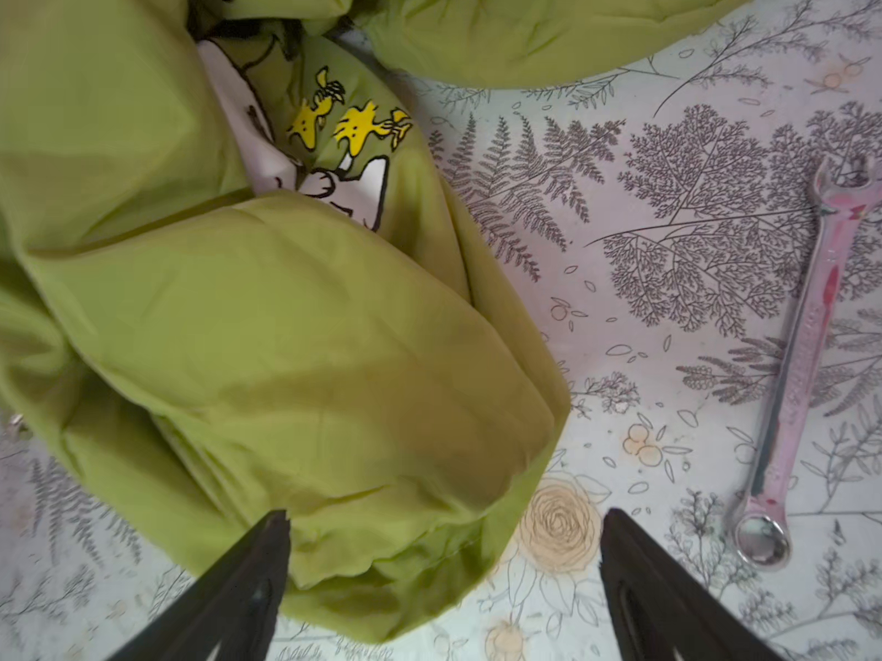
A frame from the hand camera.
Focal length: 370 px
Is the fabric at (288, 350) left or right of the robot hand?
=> That's left.
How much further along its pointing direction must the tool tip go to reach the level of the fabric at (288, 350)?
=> About 2.6 inches.
